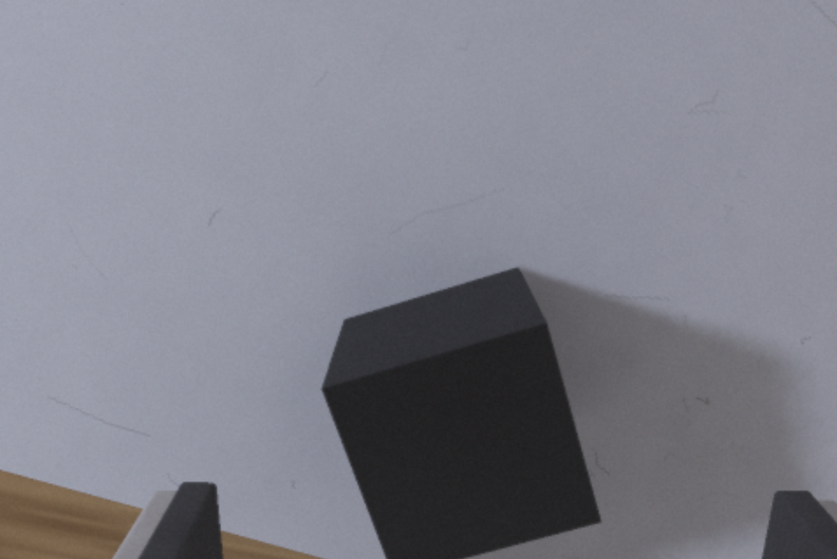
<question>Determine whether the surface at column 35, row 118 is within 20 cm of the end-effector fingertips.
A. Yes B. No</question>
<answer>A</answer>
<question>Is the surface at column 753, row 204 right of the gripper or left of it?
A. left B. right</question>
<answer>B</answer>
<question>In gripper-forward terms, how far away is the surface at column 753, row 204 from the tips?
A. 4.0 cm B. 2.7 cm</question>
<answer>B</answer>
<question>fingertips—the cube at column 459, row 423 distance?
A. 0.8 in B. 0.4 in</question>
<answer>A</answer>
